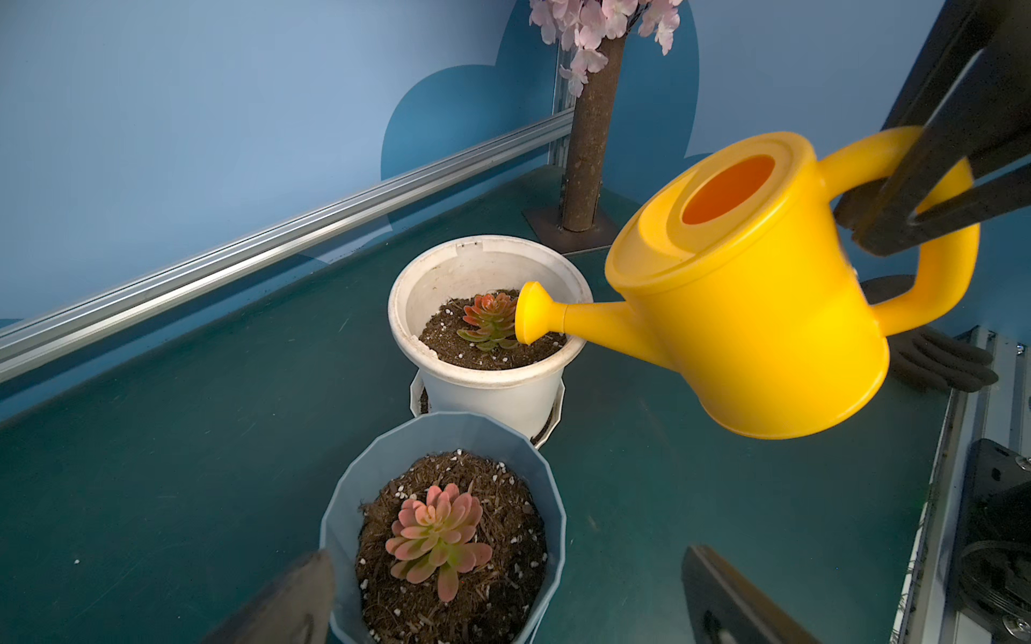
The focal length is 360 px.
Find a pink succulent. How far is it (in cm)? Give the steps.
Pixel: (437, 535)
Edge pixels: (398, 516), (486, 562)
Size in pixels = sqrt((486 - 398)^2 + (562 - 516)^2) = 99 px
Physical size: about 6.2 cm
Depth = focal length * physical size / size in pixels = 360 * 6.2 / 99 = 22.5 cm
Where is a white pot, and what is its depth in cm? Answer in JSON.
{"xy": [485, 395], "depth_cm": 26.1}
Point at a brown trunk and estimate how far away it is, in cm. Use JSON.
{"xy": [588, 140], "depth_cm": 50.6}
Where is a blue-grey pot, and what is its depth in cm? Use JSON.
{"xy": [346, 502], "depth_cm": 22.0}
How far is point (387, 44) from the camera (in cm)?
46.4
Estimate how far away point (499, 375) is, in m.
0.243
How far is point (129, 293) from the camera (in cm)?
36.8
